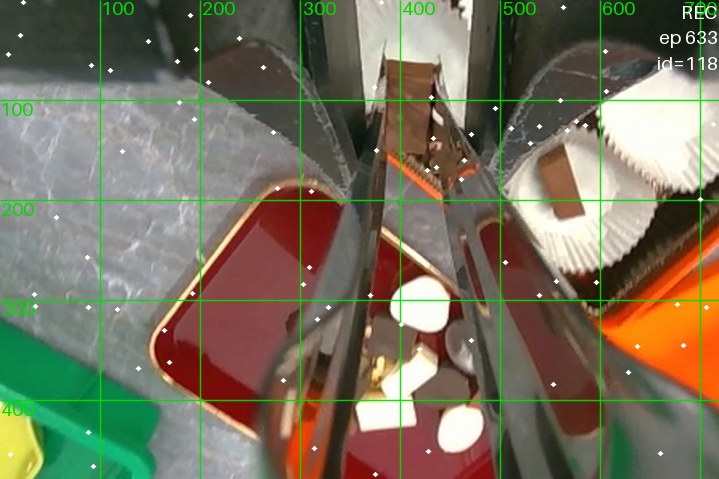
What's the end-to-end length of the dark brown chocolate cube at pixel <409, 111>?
Approximately 1.9 centimetres.
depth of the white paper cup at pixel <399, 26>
Approximately 28.8 centimetres.
